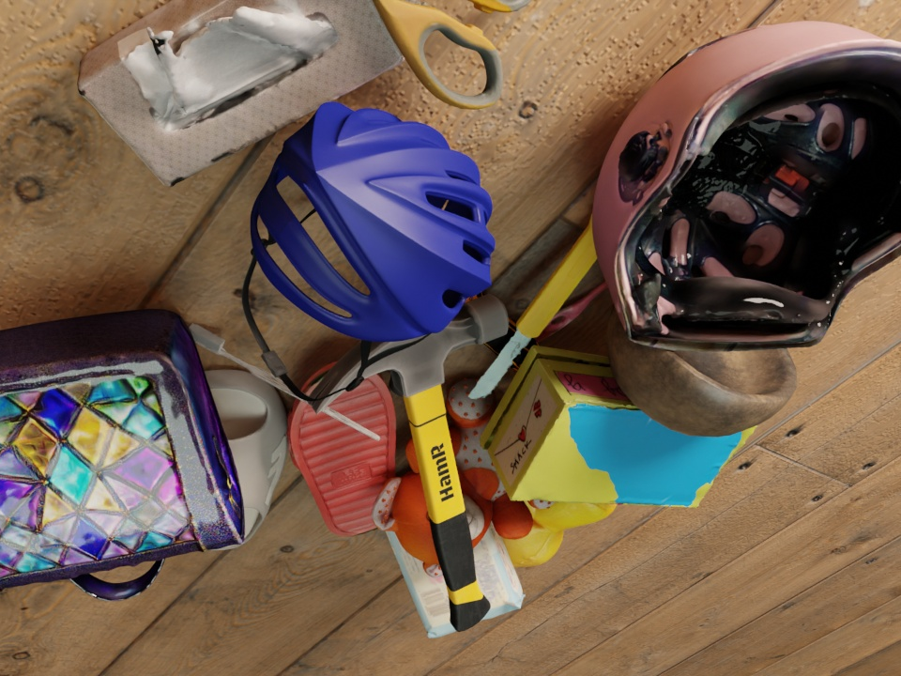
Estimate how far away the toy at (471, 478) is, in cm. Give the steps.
Edges: (454, 383), (548, 559)
True size across the view ≈ 19.4 cm
Size in the image = √((548 − 454)² + (559 − 383)²) = 200 px
Focal length ≈ 860 px
Depth = focal length × true size / size in the image = 860 × 19.4 / 200 = 83.4 cm
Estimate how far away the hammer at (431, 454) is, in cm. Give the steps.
Edges: (467, 301), (467, 629)
True size across the view ≈ 28.1 cm
Size in the image = 629 − 301 = 328 px
Depth = focal length × true size / size in the image = 860 × 28.1 / 328 = 73.7 cm
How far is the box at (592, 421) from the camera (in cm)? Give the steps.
Edges: (485, 430), (752, 430)
True size across the view ≈ 24.5 cm
Size in the image = 752 − 485 = 267 px
Depth = focal length × true size / size in the image = 860 × 24.5 / 267 = 78.9 cm
